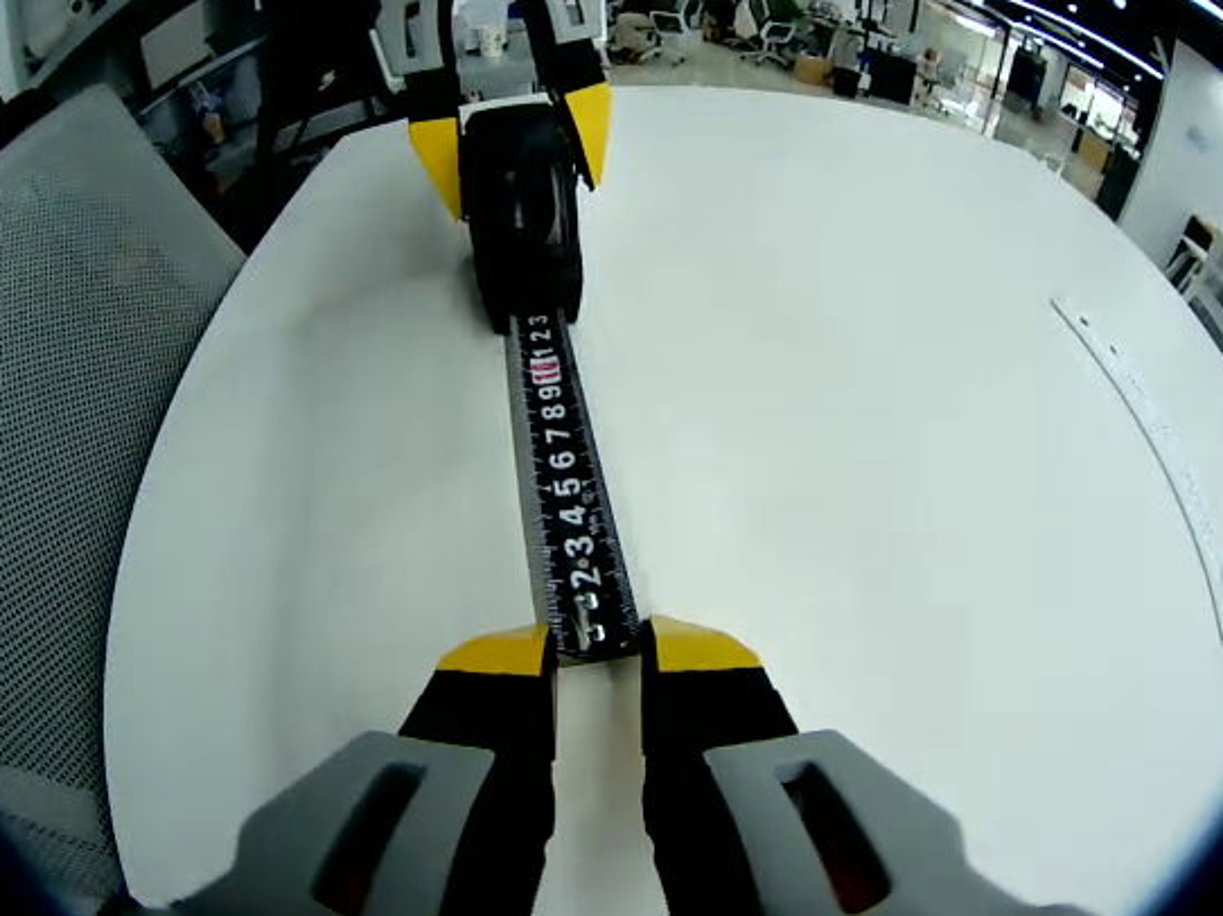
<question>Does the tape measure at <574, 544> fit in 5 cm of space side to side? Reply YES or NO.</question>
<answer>YES</answer>
